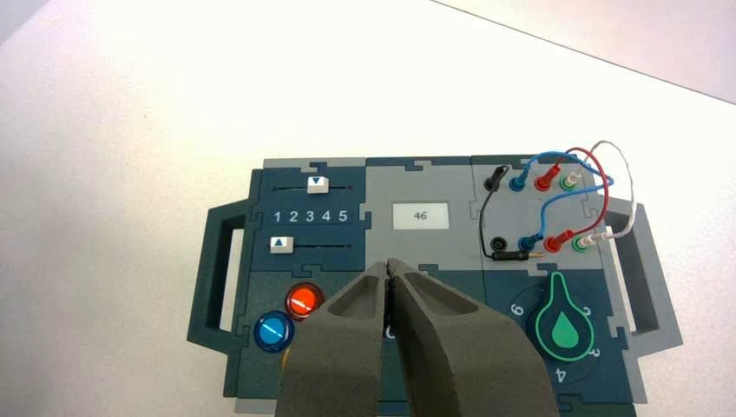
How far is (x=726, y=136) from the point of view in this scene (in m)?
0.43

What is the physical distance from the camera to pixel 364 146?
1.499 ft

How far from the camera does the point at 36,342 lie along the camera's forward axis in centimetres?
39.3

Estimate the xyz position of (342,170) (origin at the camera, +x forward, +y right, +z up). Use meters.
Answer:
(0.349, -0.023, 0.034)

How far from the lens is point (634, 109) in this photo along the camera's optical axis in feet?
1.49

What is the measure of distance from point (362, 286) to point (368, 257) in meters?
0.21

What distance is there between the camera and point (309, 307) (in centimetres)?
29.7

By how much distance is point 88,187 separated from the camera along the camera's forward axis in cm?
45.8

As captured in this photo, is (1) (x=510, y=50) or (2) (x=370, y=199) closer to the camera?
(2) (x=370, y=199)

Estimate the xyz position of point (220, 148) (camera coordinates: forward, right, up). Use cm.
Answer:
(46.8, -18.6, 7.4)

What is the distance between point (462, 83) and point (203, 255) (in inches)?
14.68

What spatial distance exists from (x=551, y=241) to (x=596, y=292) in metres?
0.05

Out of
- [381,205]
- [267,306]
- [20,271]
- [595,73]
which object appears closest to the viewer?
[267,306]

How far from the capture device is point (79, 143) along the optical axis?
1.582ft

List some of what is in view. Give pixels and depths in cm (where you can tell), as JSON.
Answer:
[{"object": "looped wires", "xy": [592, 188]}, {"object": "bottom slider", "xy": [280, 246], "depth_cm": 31.2}, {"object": "blue button", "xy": [272, 332], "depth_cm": 29.1}, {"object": "green knob", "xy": [565, 326], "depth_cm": 27.0}, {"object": "small display", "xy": [421, 216], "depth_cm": 33.0}, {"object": "red button", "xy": [305, 300], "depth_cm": 29.9}]

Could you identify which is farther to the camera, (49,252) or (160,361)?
(49,252)

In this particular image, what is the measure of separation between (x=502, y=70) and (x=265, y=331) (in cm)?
42.8

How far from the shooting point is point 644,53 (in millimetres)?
479
